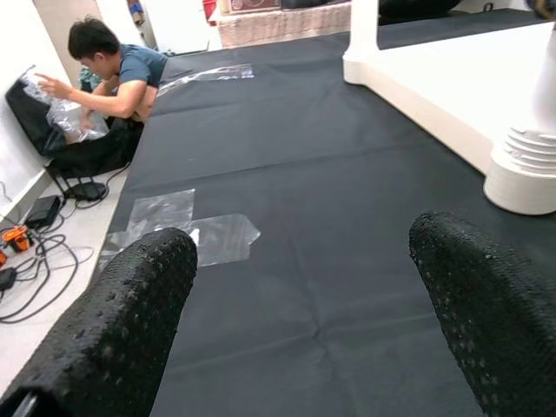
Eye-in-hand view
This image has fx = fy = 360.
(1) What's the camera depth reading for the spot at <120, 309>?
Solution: Its depth is about 6.3cm.
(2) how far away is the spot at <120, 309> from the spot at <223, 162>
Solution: My estimate is 30.4cm.
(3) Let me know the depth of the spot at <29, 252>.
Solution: Its depth is about 135.6cm.
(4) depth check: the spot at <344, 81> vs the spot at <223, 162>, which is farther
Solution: The spot at <344, 81> is more distant.
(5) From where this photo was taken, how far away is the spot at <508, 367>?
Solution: I'd estimate 6.4cm.
